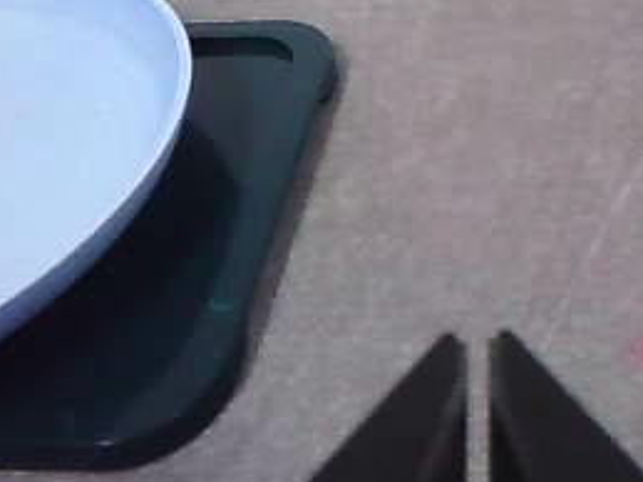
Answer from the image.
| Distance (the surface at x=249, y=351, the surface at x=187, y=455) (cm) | 2.9 |
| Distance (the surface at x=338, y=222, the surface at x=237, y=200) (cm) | 2.8 |
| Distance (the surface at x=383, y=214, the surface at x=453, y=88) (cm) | 5.7 |
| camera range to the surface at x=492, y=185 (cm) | 30.1 |
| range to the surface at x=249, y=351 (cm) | 27.5 |
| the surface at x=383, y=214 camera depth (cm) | 30.1 |
